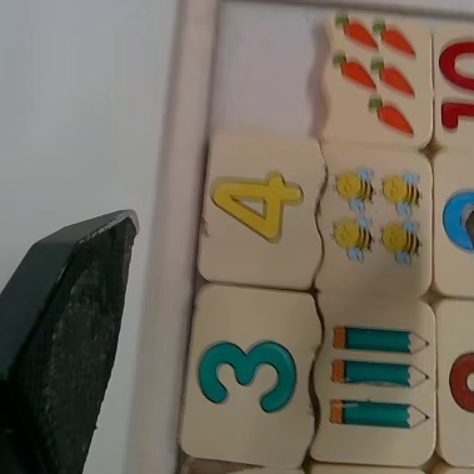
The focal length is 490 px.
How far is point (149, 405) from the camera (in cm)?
10.7
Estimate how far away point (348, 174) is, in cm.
12.0
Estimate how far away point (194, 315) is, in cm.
11.1
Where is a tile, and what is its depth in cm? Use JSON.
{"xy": [254, 339], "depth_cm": 10.8}
